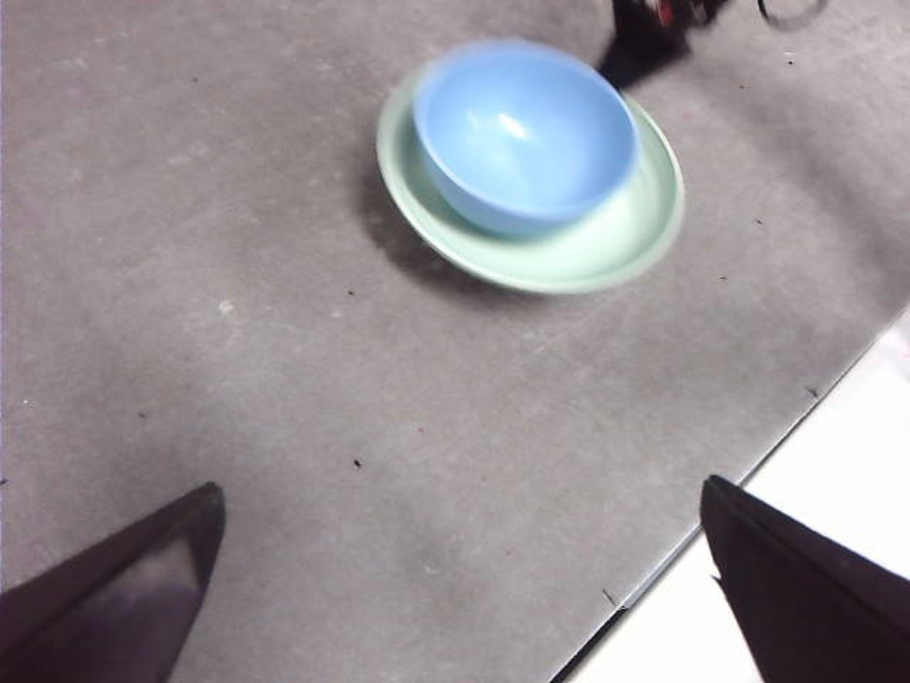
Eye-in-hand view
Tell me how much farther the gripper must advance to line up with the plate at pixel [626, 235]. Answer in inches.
13.6 in.
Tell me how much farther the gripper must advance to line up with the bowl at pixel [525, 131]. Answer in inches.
15.4 in.
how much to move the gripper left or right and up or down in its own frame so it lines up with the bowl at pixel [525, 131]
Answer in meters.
It's 0.042 m to the right and 0.050 m up.
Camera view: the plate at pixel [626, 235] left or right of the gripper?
The plate at pixel [626, 235]? right.
